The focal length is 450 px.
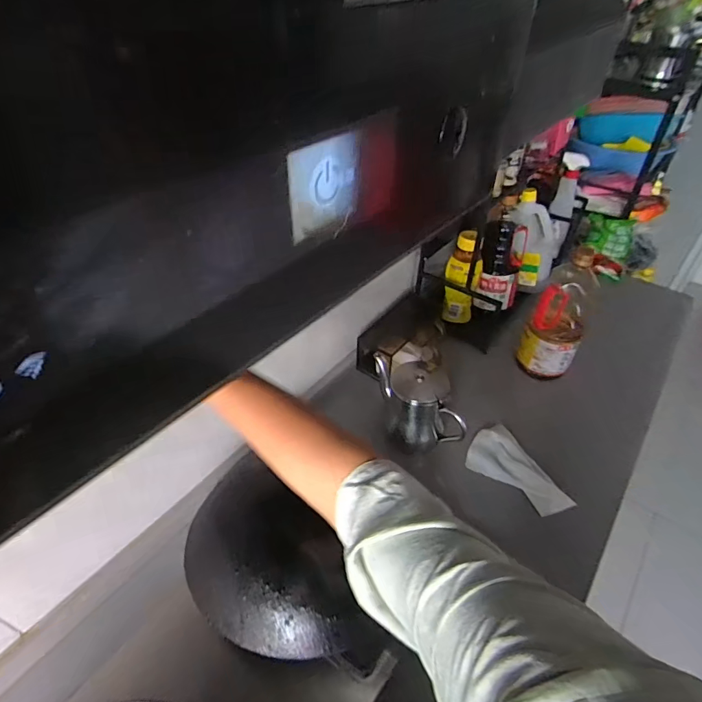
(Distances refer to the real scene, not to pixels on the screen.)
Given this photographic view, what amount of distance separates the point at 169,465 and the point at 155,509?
0.220ft

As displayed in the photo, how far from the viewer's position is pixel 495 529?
803 mm

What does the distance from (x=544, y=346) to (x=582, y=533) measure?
0.361 meters

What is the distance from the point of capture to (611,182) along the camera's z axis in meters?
1.380

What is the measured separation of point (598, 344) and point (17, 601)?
4.586 ft

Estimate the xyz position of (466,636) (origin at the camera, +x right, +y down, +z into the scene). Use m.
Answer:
(0.069, 0.172, 0.270)

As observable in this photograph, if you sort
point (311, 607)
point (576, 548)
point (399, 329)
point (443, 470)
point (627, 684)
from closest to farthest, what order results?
point (627, 684), point (311, 607), point (576, 548), point (443, 470), point (399, 329)

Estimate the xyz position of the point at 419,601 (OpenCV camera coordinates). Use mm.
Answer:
(47, 171, 306)

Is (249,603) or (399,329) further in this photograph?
(399,329)

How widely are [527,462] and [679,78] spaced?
3.275 feet

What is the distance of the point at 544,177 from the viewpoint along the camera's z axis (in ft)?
4.141

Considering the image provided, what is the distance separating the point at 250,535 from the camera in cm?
55.0

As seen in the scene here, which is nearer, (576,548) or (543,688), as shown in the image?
(543,688)

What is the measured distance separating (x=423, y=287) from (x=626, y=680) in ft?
2.892

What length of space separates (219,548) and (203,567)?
38 mm

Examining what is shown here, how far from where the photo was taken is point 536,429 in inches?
62.33

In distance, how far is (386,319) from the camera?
103.1cm

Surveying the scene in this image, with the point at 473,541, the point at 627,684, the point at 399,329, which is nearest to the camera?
the point at 627,684

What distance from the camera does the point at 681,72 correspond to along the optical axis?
3.509ft

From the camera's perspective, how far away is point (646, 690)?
0.670 feet

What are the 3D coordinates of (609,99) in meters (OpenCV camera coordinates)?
(0.778, -0.756, 1.349)

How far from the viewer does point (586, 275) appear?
835 millimetres

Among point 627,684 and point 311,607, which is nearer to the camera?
point 627,684
